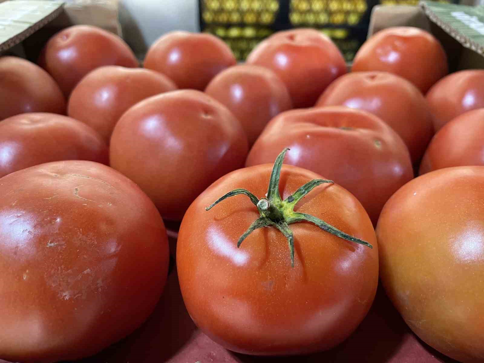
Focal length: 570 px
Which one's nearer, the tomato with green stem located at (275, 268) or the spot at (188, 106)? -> tomato with green stem located at (275, 268)
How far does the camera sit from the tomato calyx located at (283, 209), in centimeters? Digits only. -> 22.5
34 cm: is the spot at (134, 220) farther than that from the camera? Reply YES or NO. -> NO
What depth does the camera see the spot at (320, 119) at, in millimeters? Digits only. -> 309
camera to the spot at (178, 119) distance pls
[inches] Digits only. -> 11.9
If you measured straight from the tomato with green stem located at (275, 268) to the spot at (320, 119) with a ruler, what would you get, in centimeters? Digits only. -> 12.1
